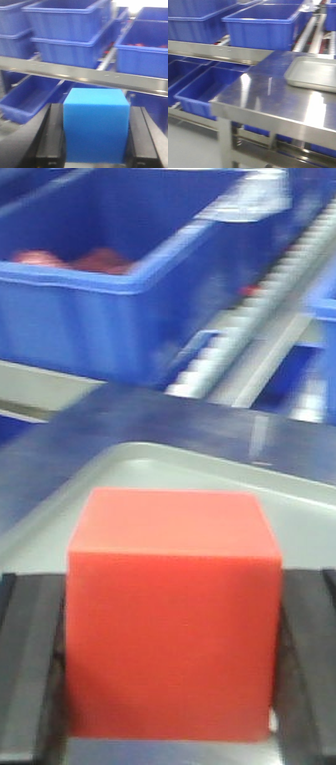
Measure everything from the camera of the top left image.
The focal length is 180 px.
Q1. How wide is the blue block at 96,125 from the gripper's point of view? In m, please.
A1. 0.03 m

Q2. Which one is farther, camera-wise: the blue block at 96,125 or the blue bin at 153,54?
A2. the blue bin

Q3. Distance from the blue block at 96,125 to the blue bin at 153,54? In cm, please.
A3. 78 cm

